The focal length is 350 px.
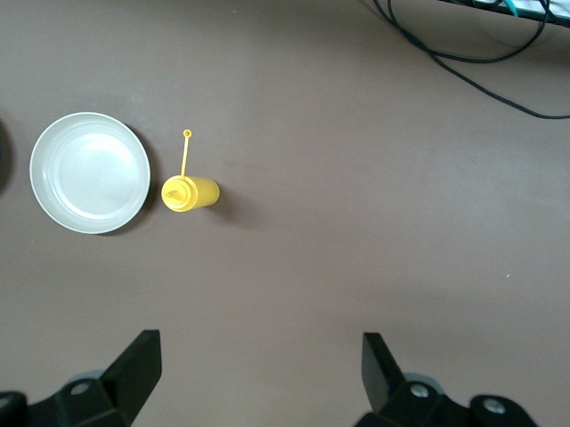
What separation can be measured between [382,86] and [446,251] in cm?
29.9

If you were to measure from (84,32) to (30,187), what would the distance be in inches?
10.92

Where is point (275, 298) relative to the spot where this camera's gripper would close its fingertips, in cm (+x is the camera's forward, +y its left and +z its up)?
(43.3, 1.0, -8.5)

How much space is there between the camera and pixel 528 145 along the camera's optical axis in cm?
57.4

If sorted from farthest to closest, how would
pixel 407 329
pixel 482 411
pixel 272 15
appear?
1. pixel 407 329
2. pixel 272 15
3. pixel 482 411

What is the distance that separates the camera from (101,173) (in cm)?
57.9

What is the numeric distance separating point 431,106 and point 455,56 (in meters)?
0.089

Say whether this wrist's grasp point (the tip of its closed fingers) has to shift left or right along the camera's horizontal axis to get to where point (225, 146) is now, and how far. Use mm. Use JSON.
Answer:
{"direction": "left", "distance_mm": 93}

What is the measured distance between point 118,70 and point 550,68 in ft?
2.356

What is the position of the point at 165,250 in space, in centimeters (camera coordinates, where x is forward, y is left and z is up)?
(59.4, 21.1, -6.2)

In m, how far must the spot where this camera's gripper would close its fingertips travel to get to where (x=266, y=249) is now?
0.427

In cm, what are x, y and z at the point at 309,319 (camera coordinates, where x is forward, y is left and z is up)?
(59.9, -3.8, -18.3)

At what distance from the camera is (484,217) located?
583mm

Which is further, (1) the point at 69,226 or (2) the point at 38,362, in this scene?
(2) the point at 38,362

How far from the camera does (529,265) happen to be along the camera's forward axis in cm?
58.9

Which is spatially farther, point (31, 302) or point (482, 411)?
point (31, 302)

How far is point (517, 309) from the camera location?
1.950ft

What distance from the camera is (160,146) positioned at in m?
0.580

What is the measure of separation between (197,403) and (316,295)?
29.2 cm

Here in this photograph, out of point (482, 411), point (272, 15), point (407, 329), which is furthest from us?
point (407, 329)

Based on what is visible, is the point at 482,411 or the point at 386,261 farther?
the point at 386,261

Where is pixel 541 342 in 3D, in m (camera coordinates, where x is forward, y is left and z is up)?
(0.598, -0.444, -0.223)

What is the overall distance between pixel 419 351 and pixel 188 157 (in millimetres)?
523

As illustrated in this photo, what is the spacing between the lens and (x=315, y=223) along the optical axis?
58.5 centimetres

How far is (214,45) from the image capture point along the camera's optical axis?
566 millimetres

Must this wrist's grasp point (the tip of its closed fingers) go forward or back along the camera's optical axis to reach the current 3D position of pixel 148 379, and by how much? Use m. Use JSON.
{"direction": "back", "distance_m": 0.027}

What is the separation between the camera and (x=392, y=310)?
1.955ft
